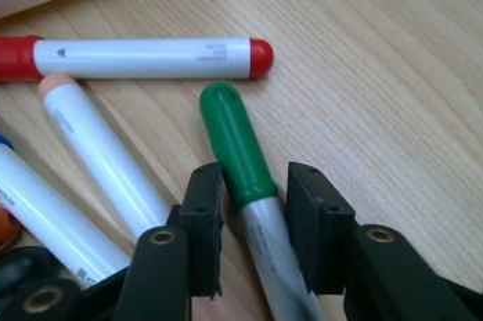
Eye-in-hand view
distance camera the green-capped marker at (241, 145)
Answer:
About 90 millimetres
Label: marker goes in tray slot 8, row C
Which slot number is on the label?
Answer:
Slot 8
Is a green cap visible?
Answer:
Yes, a green cap is visible.
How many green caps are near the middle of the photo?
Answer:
There is one green cap near the middle.
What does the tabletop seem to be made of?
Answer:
Light wood or wood laminate
how wide the green-capped marker at (241, 145) is?
Answer:
About 14 millimetres
